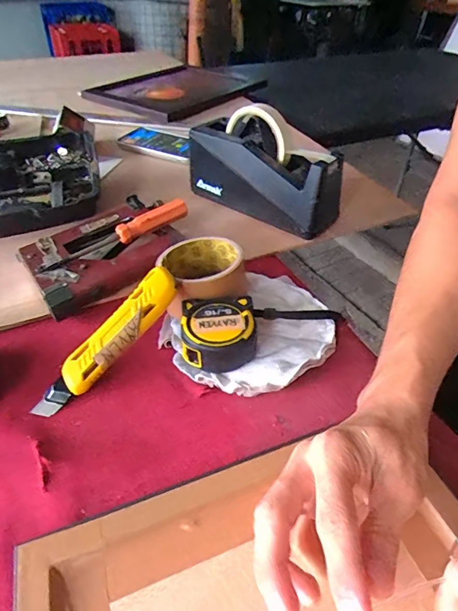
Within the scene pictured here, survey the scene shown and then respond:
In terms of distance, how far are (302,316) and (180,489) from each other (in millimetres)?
194

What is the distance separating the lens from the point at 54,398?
0.345 meters

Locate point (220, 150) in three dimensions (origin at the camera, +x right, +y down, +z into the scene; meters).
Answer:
(-0.011, -0.204, 0.539)

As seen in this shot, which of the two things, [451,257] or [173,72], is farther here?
[173,72]

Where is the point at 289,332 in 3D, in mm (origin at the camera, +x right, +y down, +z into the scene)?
(58, 25, 389)

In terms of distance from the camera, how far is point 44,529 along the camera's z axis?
0.886 ft

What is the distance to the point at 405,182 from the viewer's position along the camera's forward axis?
188.9cm

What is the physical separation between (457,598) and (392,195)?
6.414 feet

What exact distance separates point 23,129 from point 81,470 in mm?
765

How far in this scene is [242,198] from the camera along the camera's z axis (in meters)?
0.541

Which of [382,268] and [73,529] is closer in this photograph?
[73,529]

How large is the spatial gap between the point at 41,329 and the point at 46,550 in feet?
0.737

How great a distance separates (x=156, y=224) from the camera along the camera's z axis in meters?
0.476

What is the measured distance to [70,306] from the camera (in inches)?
16.19

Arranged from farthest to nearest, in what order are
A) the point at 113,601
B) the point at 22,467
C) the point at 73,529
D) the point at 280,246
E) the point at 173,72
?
the point at 173,72, the point at 280,246, the point at 22,467, the point at 73,529, the point at 113,601

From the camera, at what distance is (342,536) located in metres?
0.186

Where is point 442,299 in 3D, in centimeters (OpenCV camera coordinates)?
(16.3, -0.5, 31.3)

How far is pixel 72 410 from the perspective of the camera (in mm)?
341

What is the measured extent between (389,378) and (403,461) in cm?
7.0

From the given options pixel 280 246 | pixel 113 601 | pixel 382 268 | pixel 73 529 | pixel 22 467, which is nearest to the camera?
pixel 113 601

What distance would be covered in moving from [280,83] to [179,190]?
2.211 feet

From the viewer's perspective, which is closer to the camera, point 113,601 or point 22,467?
point 113,601

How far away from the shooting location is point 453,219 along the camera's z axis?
0.329 metres
